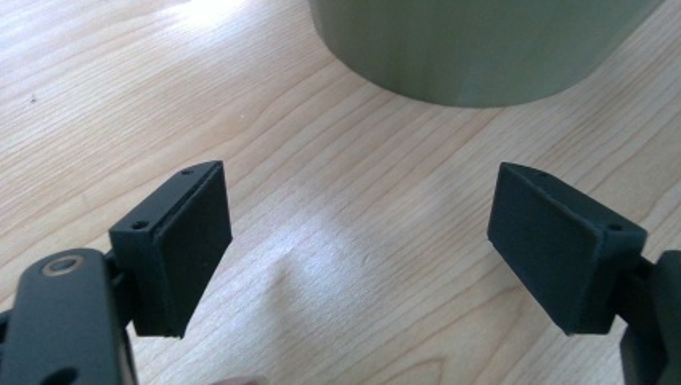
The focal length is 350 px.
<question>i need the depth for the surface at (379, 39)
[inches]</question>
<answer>5.6 inches.</answer>
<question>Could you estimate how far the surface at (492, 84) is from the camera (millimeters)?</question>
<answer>144 millimeters.</answer>
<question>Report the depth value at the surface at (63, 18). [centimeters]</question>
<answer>20.1 centimeters.</answer>
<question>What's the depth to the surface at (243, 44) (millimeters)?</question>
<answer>184 millimeters.</answer>
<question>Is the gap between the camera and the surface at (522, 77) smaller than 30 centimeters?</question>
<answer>Yes.</answer>
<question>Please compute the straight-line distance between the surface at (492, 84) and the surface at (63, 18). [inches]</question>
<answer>9.4 inches.</answer>
